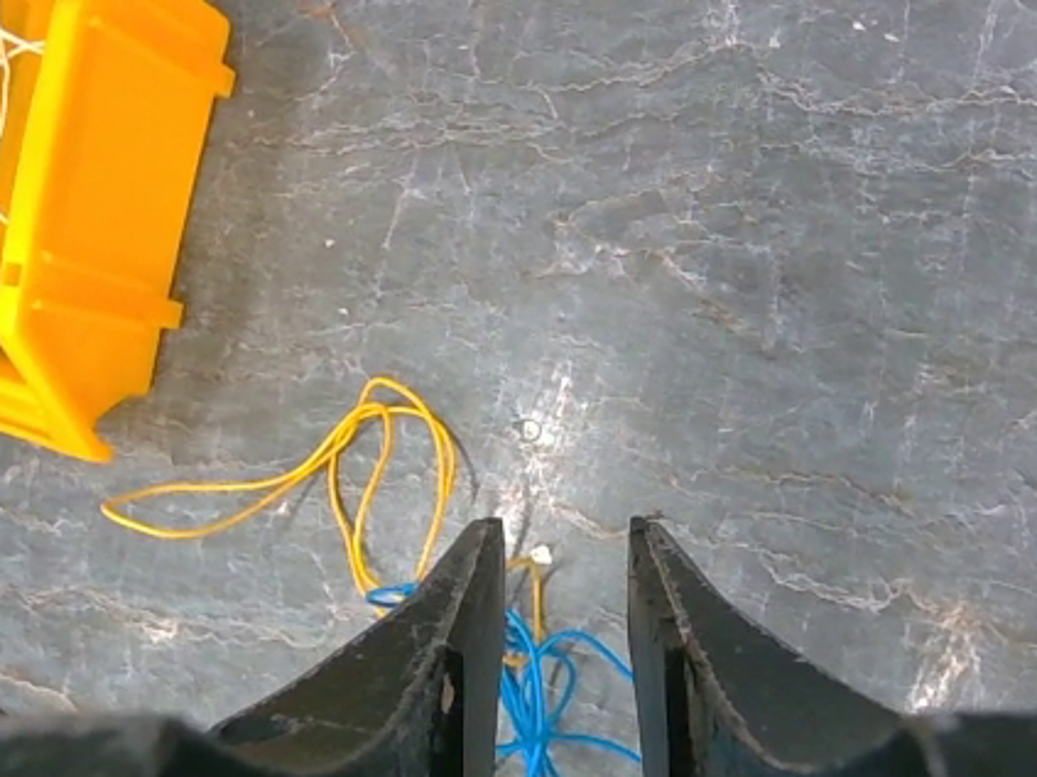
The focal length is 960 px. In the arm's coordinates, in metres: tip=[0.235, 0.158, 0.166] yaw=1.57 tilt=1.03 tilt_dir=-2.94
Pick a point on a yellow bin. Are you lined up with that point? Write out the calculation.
Yellow bin: at (33, 359)
Where the gripper would land, going straight down: (718, 539)
Error right in the image ≈ -0.199 m
Error up in the image ≈ 0.057 m
Image right, in the arm's axes = (cos(yaw), sin(yaw)) = (cos(1.57), sin(1.57)) = (0.001, 1.000)
Image up, in the arm's axes = (-sin(yaw), cos(yaw)) = (-1.000, 0.001)
Move = error right × image right + error up × image up = -0.199 × (0.001, 1.000) + 0.057 × (-1.000, 0.001) = (-0.057, -0.199) m
New position = tip + move = (0.235, 0.158) + (-0.057, -0.199) = (0.178, -0.041) m
Distance to move = √((-0.057)² + (-0.199)²) = 0.207 m
Lined up (within 0.02 m)? 0.207 ≥ 0.02, so no
